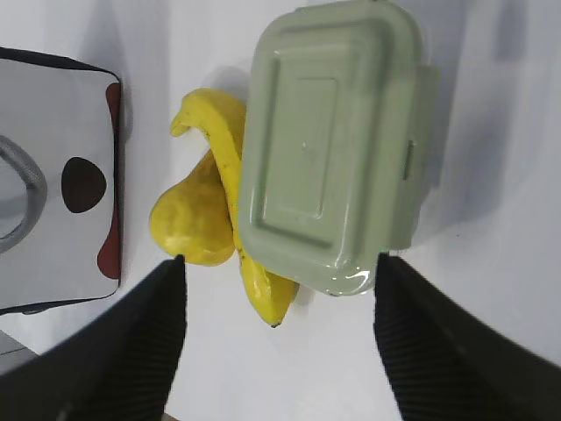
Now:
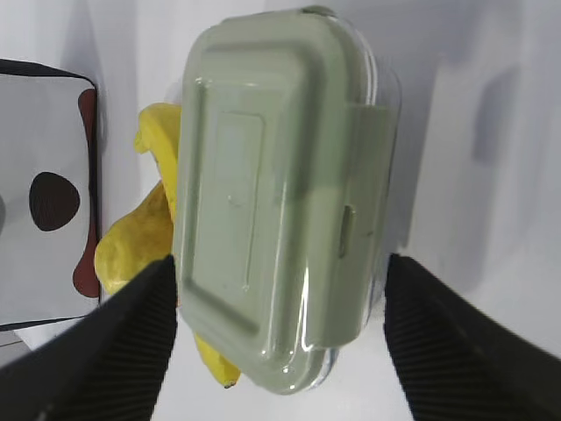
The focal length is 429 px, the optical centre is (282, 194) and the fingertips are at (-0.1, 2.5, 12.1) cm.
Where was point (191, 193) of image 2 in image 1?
[263, 147]
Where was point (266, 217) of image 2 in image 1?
[341, 155]
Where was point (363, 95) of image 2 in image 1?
[423, 57]
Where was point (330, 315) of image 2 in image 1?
[395, 225]
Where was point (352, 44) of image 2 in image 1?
[414, 21]
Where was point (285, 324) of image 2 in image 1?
[358, 237]
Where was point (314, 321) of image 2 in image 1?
[383, 231]
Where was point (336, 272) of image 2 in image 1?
[400, 190]
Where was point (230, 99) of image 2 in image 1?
[305, 68]
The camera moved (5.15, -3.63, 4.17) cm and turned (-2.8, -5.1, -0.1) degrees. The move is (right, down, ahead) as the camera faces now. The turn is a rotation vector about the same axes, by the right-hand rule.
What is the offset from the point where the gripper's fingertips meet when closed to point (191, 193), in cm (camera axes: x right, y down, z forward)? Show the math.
In image 1: (263, 147)
Lens distortion: small
With the camera's turn undone = (263, 147) rotated by (2.8, 5.1, 0.1) degrees = (301, 126)
Parallax in x = 301 - 191 = 110 px
Pixels from centre = 301 - 282 = 19 px
Depth = (focal length * move right - pixels from centre * move ahead) / parallax = (429 * 5.15 - 19 * 4.17) / 110 = (2209.35 - 79.23) / 110 = 2130.12 / 110 = 19.4 cm
Right of the camera = (x - centre x) * depth / focal length = (191 - 282) * 19.4 / 429 = -4.1 cm
Down from the camera = (y - centre y) * depth / focal length = (193 - 194) * 19.4 / 429 = 0.0 cm
From the fingertips = (right, down, depth) - fingertips = (-4.1, 0.0, 19.4) - (-0.1, 2.5, 12.1) = (-4.0, -2.5, 7.3) cm
If I closed now, would that point be between the fingertips? no
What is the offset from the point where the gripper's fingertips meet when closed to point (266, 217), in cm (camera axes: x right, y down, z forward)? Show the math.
In image 1: (341, 155)
Lens distortion: small
With the camera's turn undone = (341, 155) rotated by (2.8, 5.1, 0.1) degrees = (381, 133)
Parallax in x = 381 - 266 = 115 px
Pixels from centre = 381 - 282 = 99 px
Depth = (focal length * move right - pixels from centre * move ahead) / parallax = (429 * 5.15 - 99 * 4.17) / 115 = (2209.35 - 412.83) / 115 = 1796.52 / 115 = 15.6 cm
Right of the camera = (x - centre x) * depth / focal length = (266 - 282) * 15.6 / 429 = -0.6 cm
Down from the camera = (y - centre y) * depth / focal length = (217 - 194) * 15.6 / 429 = 0.8 cm
From the fingertips = (right, down, depth) - fingertips = (-0.6, 0.8, 15.6) - (-0.1, 2.5, 12.1) = (-0.5, -1.7, 3.5) cm
If I closed now, would that point be between the fingertips? no
